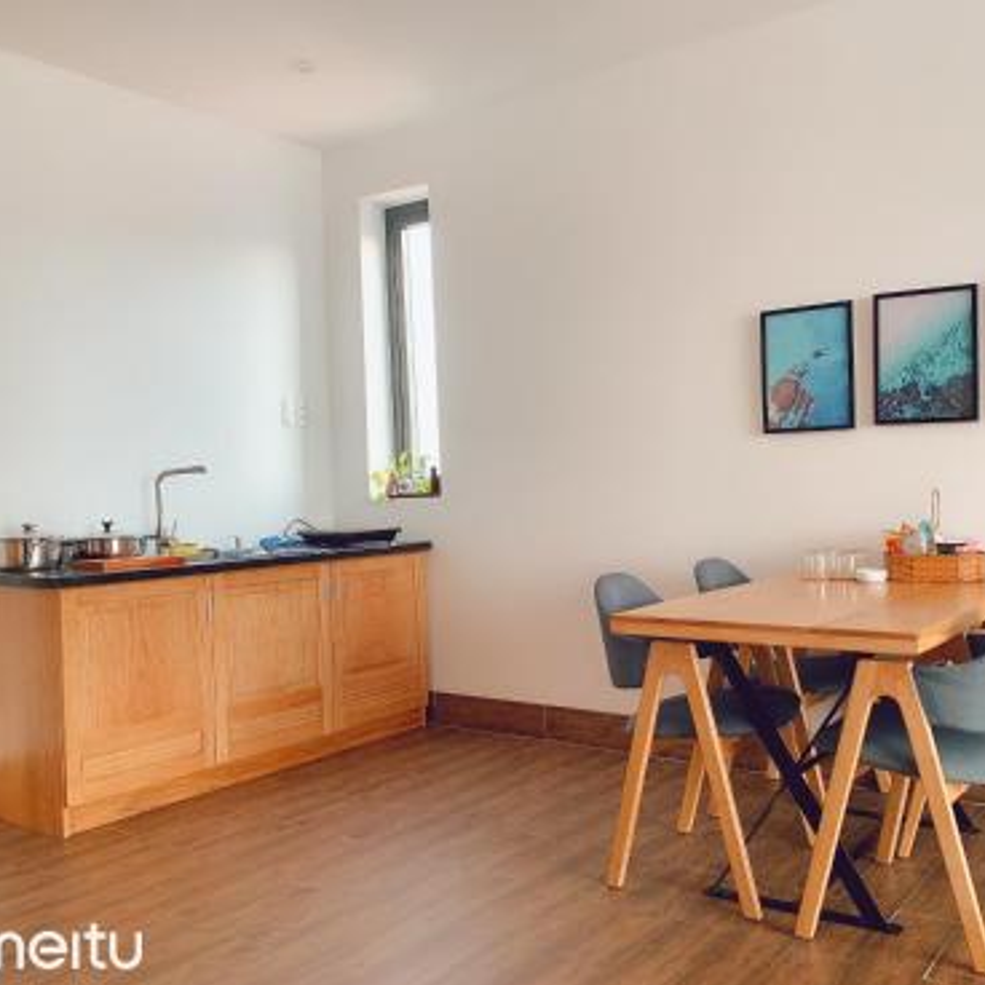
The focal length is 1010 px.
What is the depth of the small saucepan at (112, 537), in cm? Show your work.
Edges: (74, 542), (143, 541)
Actual size: about 25.6 cm
Size in pixels = sqrt((143 - 74)^2 + (542 - 541)^2) = 69 px
Depth = focal length * actual size / size in pixels = 1010 * 25.6 / 69 = 374.7 cm
